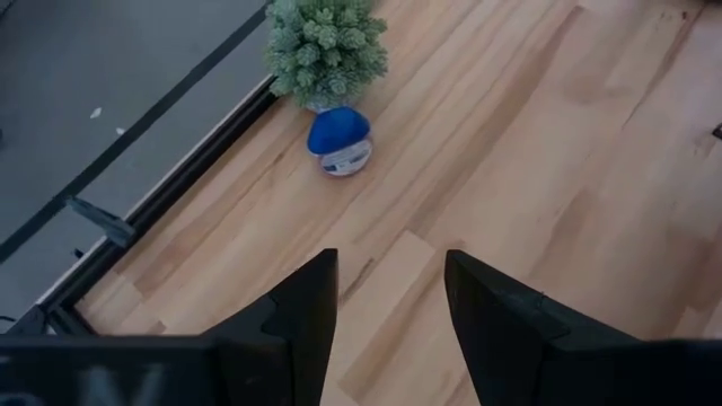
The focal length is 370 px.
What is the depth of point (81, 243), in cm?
139.5
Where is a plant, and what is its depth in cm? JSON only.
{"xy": [327, 58], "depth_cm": 38.5}
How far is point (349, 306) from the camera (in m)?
0.40
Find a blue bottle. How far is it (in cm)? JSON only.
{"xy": [340, 141], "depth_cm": 38.1}
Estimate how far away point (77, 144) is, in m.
1.57
